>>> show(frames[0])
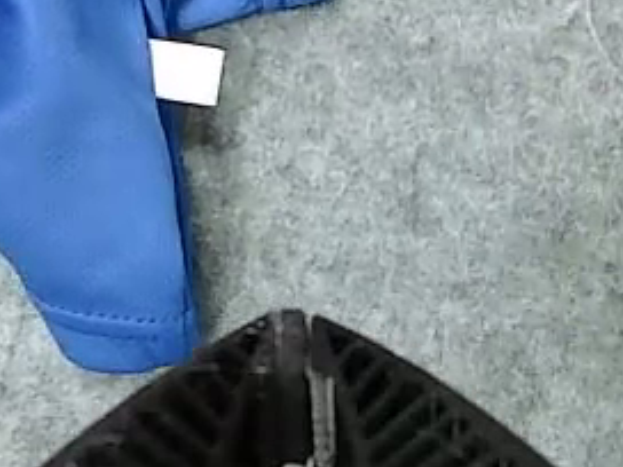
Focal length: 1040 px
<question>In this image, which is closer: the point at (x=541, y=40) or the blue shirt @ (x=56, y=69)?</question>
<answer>The blue shirt @ (x=56, y=69)</answer>
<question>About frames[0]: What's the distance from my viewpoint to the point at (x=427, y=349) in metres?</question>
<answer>0.254 meters</answer>
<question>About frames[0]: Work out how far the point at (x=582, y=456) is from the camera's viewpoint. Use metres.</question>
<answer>0.252 meters</answer>
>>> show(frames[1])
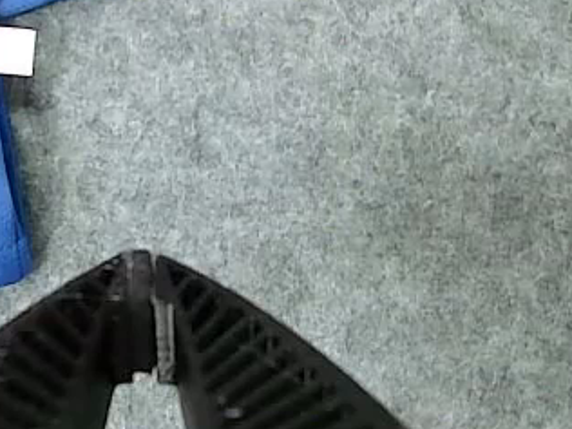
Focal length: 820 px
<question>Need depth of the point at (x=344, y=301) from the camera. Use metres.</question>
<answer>0.259 meters</answer>
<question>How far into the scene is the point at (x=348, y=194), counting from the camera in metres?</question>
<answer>0.260 meters</answer>
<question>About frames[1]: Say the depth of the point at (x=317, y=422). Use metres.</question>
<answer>0.095 meters</answer>
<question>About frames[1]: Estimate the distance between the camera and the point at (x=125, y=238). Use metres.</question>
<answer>0.249 meters</answer>
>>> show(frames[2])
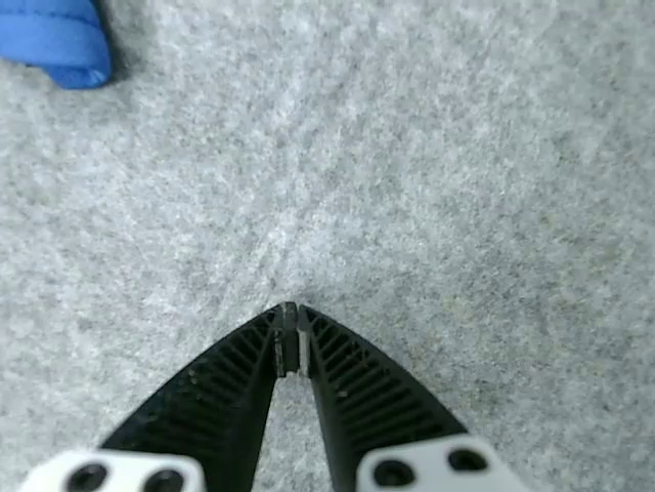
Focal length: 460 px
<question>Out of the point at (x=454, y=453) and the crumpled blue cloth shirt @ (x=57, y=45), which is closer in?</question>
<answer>The point at (x=454, y=453)</answer>
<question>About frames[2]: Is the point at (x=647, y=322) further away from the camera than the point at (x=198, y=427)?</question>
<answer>Yes</answer>
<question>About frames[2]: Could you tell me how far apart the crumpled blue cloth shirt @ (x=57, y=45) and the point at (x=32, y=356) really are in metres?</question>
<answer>0.086 meters</answer>
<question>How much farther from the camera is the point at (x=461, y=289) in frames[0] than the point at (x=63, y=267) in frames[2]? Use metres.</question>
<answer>0.126 meters</answer>
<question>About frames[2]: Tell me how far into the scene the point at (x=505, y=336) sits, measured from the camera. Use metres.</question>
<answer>0.126 meters</answer>
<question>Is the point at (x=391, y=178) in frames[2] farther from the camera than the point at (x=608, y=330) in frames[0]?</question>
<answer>No</answer>
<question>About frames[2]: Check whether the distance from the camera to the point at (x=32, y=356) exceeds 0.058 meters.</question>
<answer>Yes</answer>
